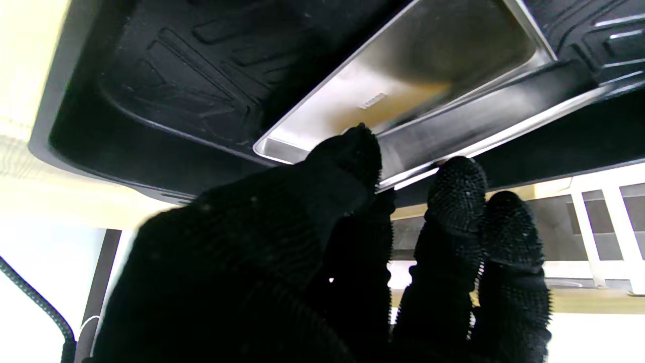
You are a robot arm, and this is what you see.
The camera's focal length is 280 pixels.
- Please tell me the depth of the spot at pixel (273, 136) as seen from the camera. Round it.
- From the viewpoint of this photo, the spot at pixel (273, 136) is 0.27m away.
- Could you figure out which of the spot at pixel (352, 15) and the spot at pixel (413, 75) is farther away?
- Comparing how far the spot at pixel (352, 15) and the spot at pixel (413, 75) are from the camera, the farther is the spot at pixel (413, 75).
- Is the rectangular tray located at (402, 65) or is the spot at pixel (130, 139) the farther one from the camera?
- Comparing how far the rectangular tray located at (402, 65) and the spot at pixel (130, 139) are from the camera, the farther is the spot at pixel (130, 139).
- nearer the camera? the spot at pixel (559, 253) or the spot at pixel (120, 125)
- The nearer to the camera, of the spot at pixel (559, 253) and the spot at pixel (120, 125), is the spot at pixel (120, 125).
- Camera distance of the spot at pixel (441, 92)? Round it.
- The depth of the spot at pixel (441, 92) is 0.20m.
